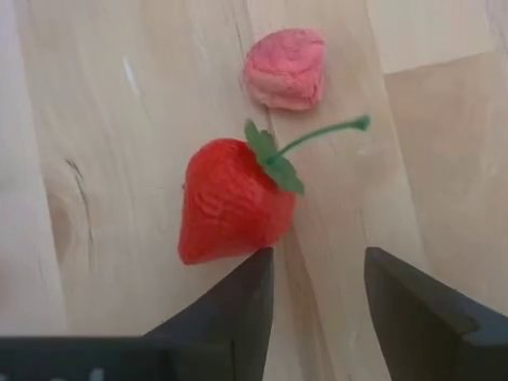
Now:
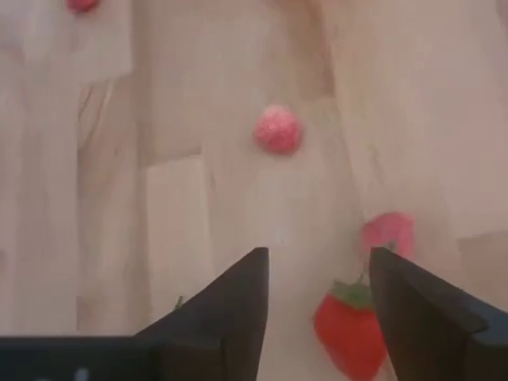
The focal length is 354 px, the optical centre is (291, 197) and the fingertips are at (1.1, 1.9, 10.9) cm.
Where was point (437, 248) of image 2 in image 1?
[356, 87]
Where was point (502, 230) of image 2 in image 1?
[443, 62]
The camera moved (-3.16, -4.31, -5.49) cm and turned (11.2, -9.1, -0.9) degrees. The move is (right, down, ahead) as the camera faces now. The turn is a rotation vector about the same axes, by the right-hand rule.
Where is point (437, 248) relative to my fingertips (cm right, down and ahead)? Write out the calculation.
Same point in image 1: (356, 87)
Lens distortion: small
With the camera's turn undone = (356, 87) rotated by (-11.2, 9.1, 0.9) degrees = (414, 158)
Parallax in y = 158 - 248 = -90 px
Pixels from centre = 158 - 197 = -39 px
Depth = (focal length * move down - pixels from centre * move ahead) / parallax = (354 * (-4.31) - (-39) * (-5.49)) / (-90) = (-1525.74 - 214.11) / (-90) = -1739.85 / (-90) = 19.3 cm
Right of the camera = (x - centre x) * depth / focal length = (437 - 291) * 19.3 / 354 = 8.0 cm
Down from the camera = (y - centre y) * depth / focal length = (248 - 197) * 19.3 / 354 = 2.8 cm
From the fingertips = (right, down, depth) - fingertips = (8.0, 2.8, 19.3) - (1.1, 1.9, 10.9) = (6.9, 0.9, 8.4) cm
Between the fingers? no
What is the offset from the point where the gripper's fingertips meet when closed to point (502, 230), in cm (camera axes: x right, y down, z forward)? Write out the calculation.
Same point in image 1: (443, 62)
Lens distortion: small
With the camera's turn undone = (443, 62) rotated by (-11.2, 9.1, 0.9) degrees = (506, 132)
Parallax in y = 132 - 230 = -98 px
Pixels from centre = 132 - 197 = -65 px
Depth = (focal length * move down - pixels from centre * move ahead) / parallax = (354 * (-4.31) - (-65) * (-5.49)) / (-98) = (-1525.74 - 356.85) / (-98) = -1882.59 / (-98) = 19.2 cm
Right of the camera = (x - centre x) * depth / focal length = (502 - 291) * 19.2 / 354 = 11.4 cm
Down from the camera = (y - centre y) * depth / focal length = (230 - 197) * 19.2 / 354 = 1.8 cm
From the fingertips = (right, down, depth) - fingertips = (11.4, 1.8, 19.2) - (1.1, 1.9, 10.9) = (10.3, -0.1, 8.3) cm
Between the fingers? no
